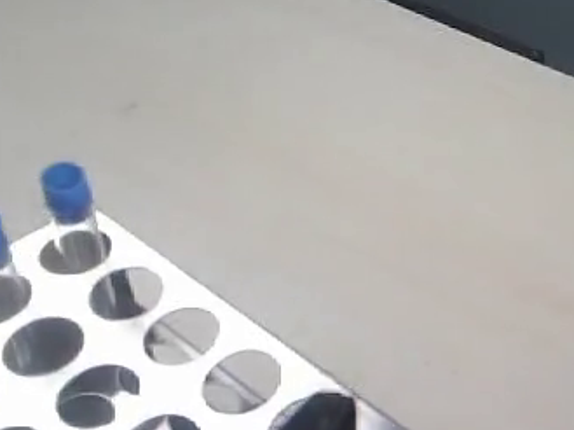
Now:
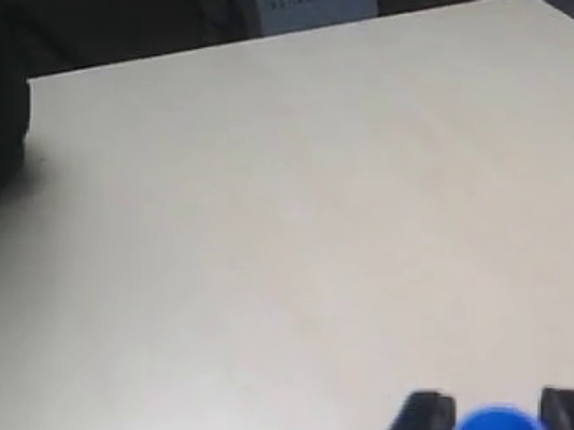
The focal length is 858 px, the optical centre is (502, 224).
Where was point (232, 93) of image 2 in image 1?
out of view
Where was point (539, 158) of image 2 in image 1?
[67, 7]
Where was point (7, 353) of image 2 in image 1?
out of view
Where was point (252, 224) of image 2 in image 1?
out of view
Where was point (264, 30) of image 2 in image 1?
out of view
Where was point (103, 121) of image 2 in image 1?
out of view
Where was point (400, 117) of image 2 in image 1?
out of view
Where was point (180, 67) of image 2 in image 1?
out of view
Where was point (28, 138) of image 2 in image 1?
out of view
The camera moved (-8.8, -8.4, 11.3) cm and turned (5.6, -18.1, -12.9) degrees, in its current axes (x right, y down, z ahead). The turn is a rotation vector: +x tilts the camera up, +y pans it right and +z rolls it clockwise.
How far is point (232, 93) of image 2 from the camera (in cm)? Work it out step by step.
Match in image 1: out of view, so can't triangulate
Estimated depth ≈ 61.3 cm
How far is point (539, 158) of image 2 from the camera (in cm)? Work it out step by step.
Match in image 1: (67, 7)
Lens distortion: too large to triangulate
Estimated depth ≈ 55.0 cm
